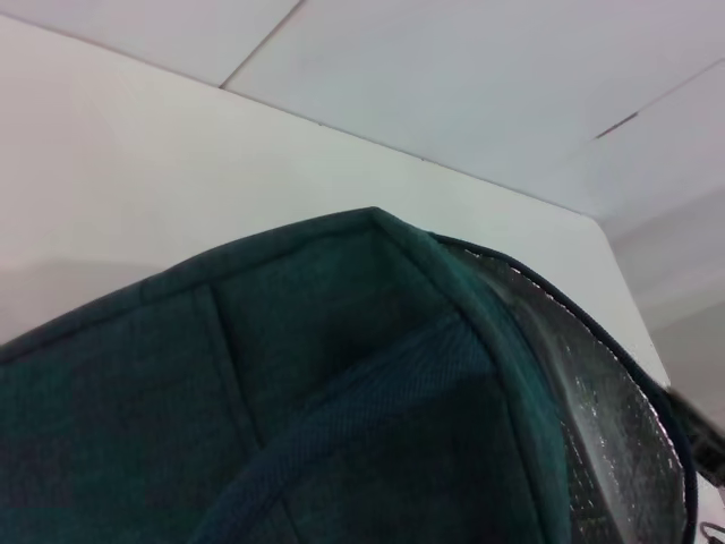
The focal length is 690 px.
depth from camera for the panelled wall at (476, 79)

54.8 centimeters

Between the spot at pixel (538, 192) and the spot at pixel (77, 287), which is further from where the shot was taken?

the spot at pixel (538, 192)

Could you estimate how far the spot at pixel (641, 137) is from the camera?

71.9 centimeters

Depth to the spot at pixel (647, 274), please.

122.2 centimeters

Straight-line distance, the panelled wall at (476, 79) to the spot at pixel (641, 137)?

26.4 centimeters

Report the depth value at the spot at pixel (660, 86).

63.0 centimeters

Q: distance between the spot at pixel (660, 86) and the spot at pixel (526, 258)?

20.2 centimeters

Please tell me the depth of the spot at pixel (477, 167) as seen from the camera.

68.8 centimeters

